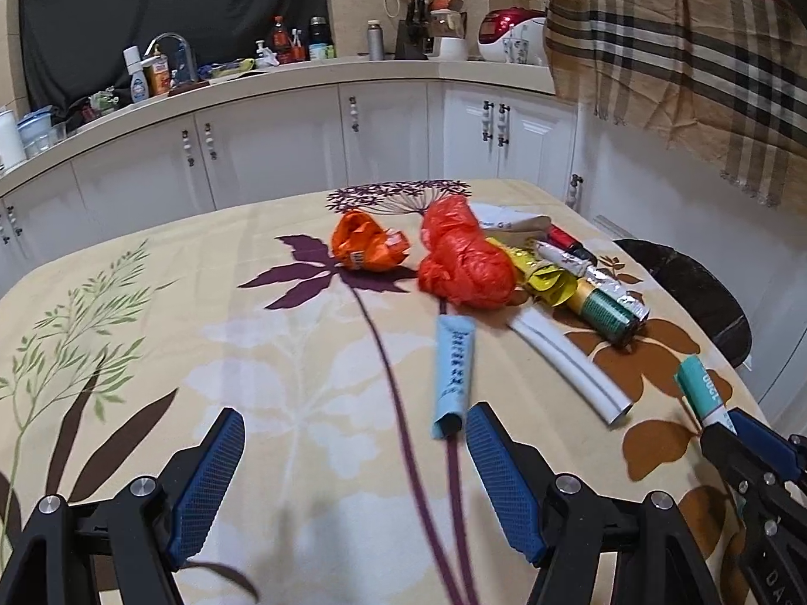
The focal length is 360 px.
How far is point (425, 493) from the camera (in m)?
0.137
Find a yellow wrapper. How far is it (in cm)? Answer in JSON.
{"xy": [543, 279], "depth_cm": 21.1}
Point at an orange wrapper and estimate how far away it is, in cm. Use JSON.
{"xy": [367, 244], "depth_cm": 25.1}
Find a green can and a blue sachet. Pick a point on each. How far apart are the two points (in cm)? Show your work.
Green can: pixel (605, 317), depth ~ 18.3 cm
Blue sachet: pixel (454, 376), depth ~ 16.6 cm
Difference across the image ~ 11.1 cm
Depth difference = 18.3 - 16.6 = 1.7 cm
Distance = sqrt(difference across the image**2 + depth difference**2) = sqrt(11.1**2 + 1.7**2) = 11.2 cm
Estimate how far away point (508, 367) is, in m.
0.185
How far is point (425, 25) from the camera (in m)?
1.071
